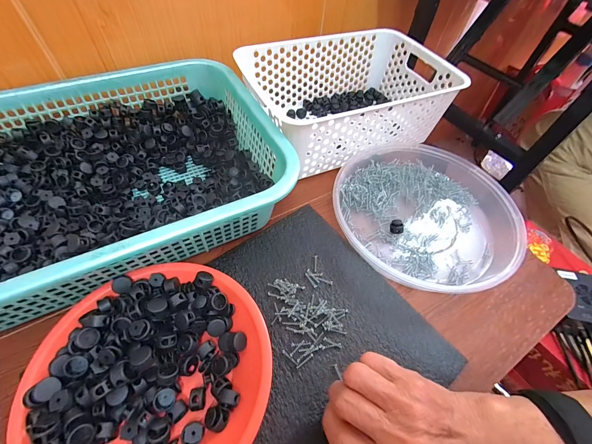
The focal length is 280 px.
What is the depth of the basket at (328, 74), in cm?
46.1
